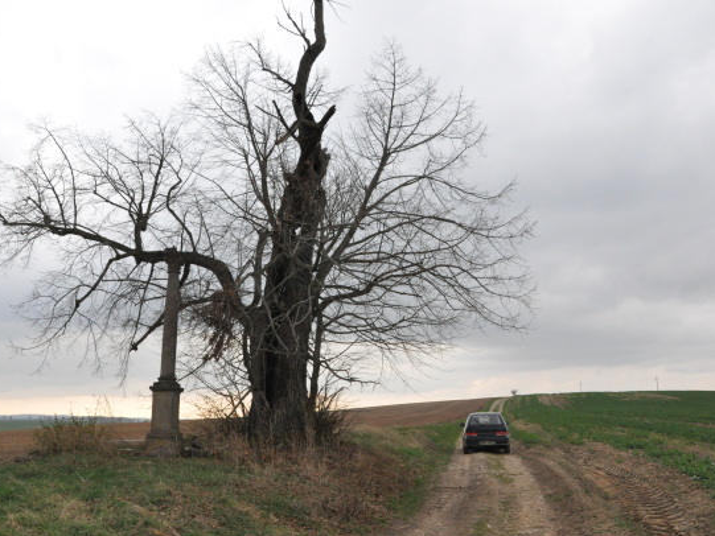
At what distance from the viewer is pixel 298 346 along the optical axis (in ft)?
51.9

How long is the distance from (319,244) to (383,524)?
23.2ft

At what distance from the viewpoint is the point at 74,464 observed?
11987 millimetres

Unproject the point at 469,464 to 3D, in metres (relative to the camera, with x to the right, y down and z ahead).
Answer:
(3.63, 6.35, 21.43)

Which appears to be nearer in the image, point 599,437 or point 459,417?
point 599,437

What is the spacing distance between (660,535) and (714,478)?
3.73 m

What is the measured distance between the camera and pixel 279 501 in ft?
35.0

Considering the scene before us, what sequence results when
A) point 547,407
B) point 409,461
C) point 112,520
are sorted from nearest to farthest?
point 112,520
point 409,461
point 547,407

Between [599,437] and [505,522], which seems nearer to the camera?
[505,522]

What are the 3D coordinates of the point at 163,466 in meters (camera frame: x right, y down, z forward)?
(-3.67, 3.75, 12.43)

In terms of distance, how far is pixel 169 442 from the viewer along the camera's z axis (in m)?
14.8

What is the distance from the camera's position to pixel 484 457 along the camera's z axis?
23.6m

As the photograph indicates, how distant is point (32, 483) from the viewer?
32.0 ft

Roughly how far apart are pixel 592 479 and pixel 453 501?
174 inches

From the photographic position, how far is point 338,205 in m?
16.6

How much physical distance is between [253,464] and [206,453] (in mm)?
2415

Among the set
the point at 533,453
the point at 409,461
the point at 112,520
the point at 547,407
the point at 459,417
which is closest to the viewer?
the point at 112,520

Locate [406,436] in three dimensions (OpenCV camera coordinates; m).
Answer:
(2.01, 6.94, 27.25)

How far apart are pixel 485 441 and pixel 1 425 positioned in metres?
56.2

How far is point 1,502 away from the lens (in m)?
8.61

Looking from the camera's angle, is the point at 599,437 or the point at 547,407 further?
the point at 547,407

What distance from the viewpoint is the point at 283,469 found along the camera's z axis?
519 inches

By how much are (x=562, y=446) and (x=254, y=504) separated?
18.5 meters
